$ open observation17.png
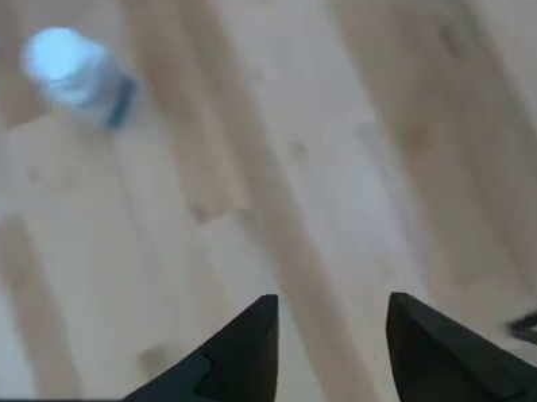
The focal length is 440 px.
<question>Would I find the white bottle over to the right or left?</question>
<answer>left</answer>
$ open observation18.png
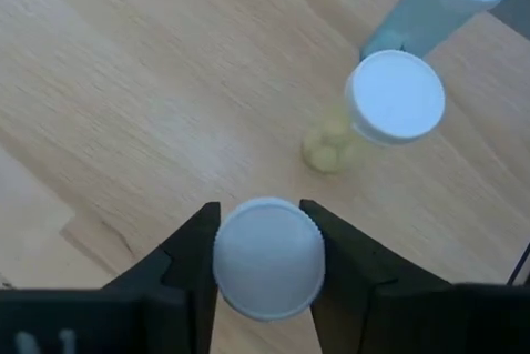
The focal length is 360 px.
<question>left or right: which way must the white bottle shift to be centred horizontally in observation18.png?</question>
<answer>left</answer>
